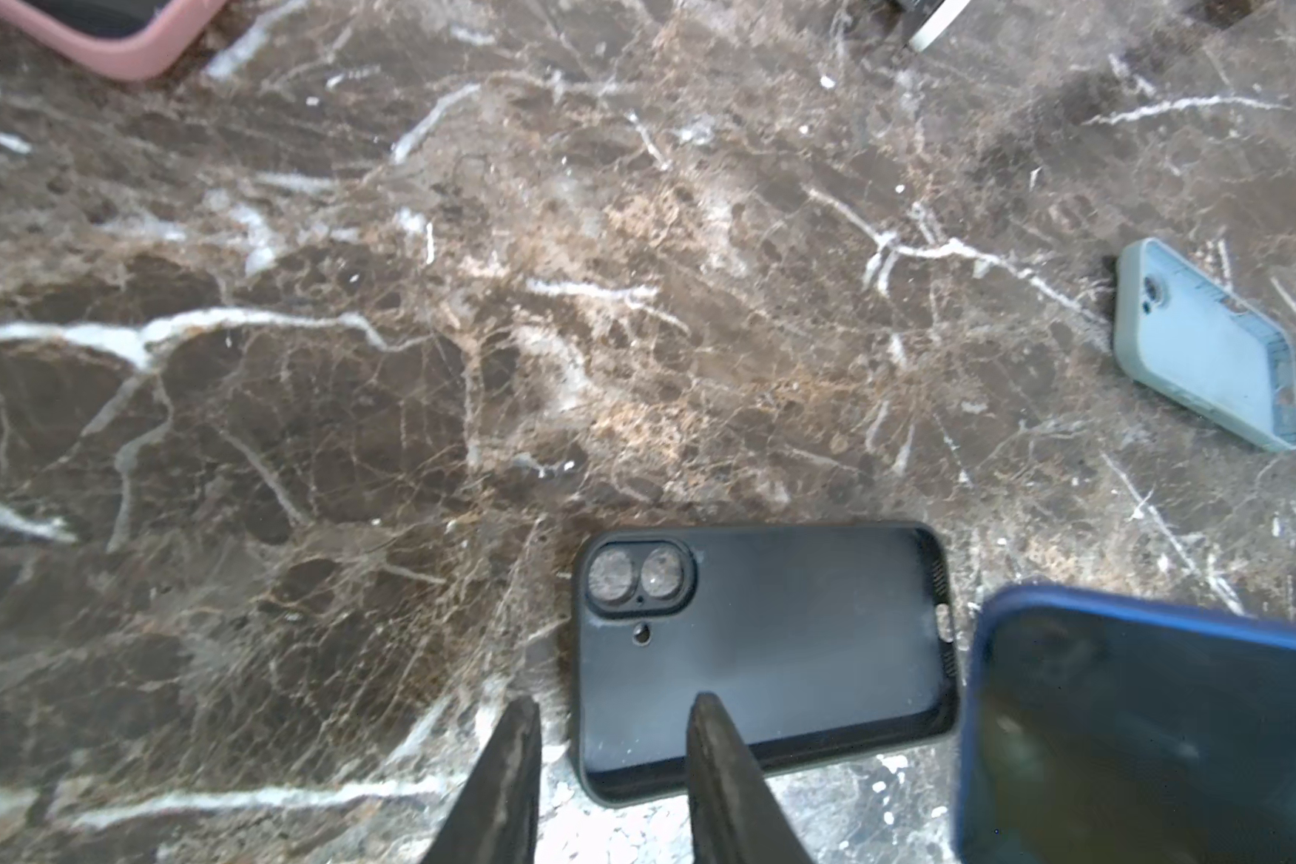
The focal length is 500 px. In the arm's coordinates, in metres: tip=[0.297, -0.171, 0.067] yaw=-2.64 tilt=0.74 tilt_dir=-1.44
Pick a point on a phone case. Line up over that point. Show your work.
Phone case: pixel (797, 626)
Spot straight below the gripper: (543, 666)
Gap right in the picture ≈ 0.092 m
Gap up in the picture ≈ 0.007 m
Picture right, in the arm's axes = (cos(yaw), sin(yaw)) = (cos(-2.64), sin(-2.64)) = (-0.877, -0.481)
Picture up, in the arm's axes = (-sin(yaw), cos(yaw)) = (0.481, -0.877)
Move = gap right * picture right + gap up * picture up = 0.092 * (-0.877, -0.481) + 0.007 * (0.481, -0.877) = (-0.077, -0.050) m
Goal = tip + move = (0.297, -0.171) + (-0.077, -0.050) = (0.220, -0.221) m
Distance to move = sqrt((-0.077)^2 + (-0.050)^2) = 0.092 m
Lined up already (within 0.02 m)? 0.092 >= 0.02, so no
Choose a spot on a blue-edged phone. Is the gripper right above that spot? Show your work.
Blue-edged phone: pixel (1147, 716)
Spot straight below the gripper: (543, 666)
Gap right in the picture ≈ 0.085 m
Gap up in the picture ≈ 0.005 m (as if seen from straight overhead; perspective puts the point's pixel below the landing spot)
Picture right, in the arm's axes = (cos(yaw), sin(yaw)) = (cos(-2.64), sin(-2.64)) = (-0.877, -0.481)
Picture up, in the arm's axes = (-sin(yaw), cos(yaw)) = (0.481, -0.877)
Move = gap right * picture right + gap up * picture up = 0.085 * (-0.877, -0.481) + 0.005 * (0.481, -0.877) = (-0.072, -0.045) m
Goal = tip + move = (0.297, -0.171) + (-0.072, -0.045) = (0.225, -0.216) m
Distance to move = sqrt((-0.072)^2 + (-0.045)^2) = 0.085 m
Lined up (within 0.02 m)? 0.085 >= 0.02, so no
